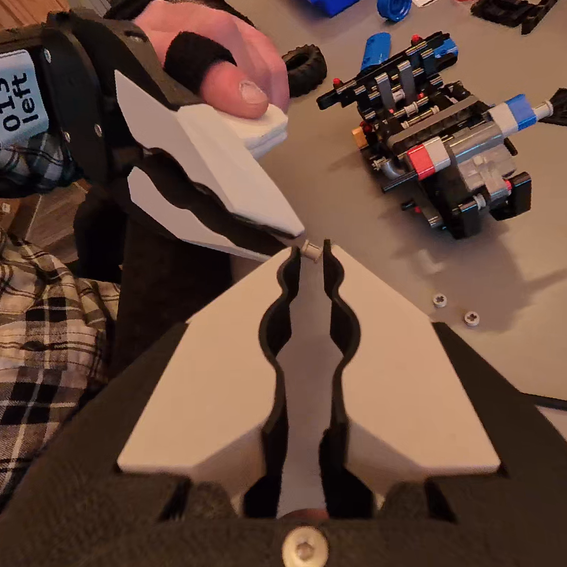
i need the depth for the spot at [494, 46]
I need it in cm.
31.8 cm
Camera distance of the spot at [267, 382]? I need it in cm.
7.8 cm
Estimate the distance from the camera to the spot at [104, 4]. I need it in cm.
467.6 cm
Give the depth of the spot at [426, 355] relative to the camera. I need it in cm.
8.3 cm
At what distance from the camera does the spot at [89, 253] appear? I need it in cm.
61.3 cm
